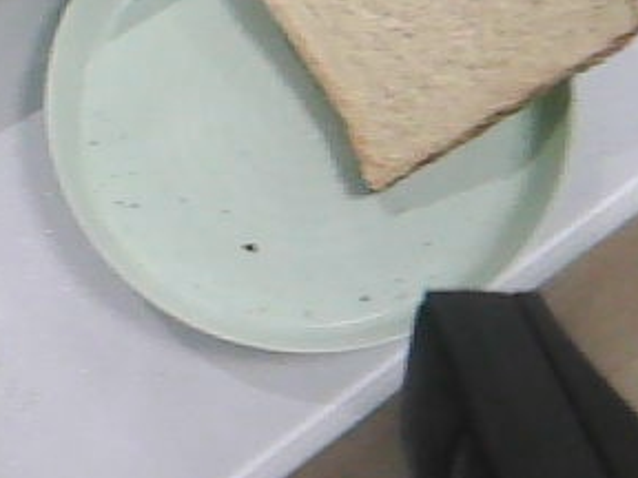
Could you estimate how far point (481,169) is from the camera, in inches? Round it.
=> 16 inches, roughly.
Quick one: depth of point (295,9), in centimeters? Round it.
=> 39 centimeters or so.
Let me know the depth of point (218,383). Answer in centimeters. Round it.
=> Its depth is about 37 centimeters.
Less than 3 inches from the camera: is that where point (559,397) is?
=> No
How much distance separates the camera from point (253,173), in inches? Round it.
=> Roughly 15 inches.
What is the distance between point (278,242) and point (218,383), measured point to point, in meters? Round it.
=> 0.05 meters or so.
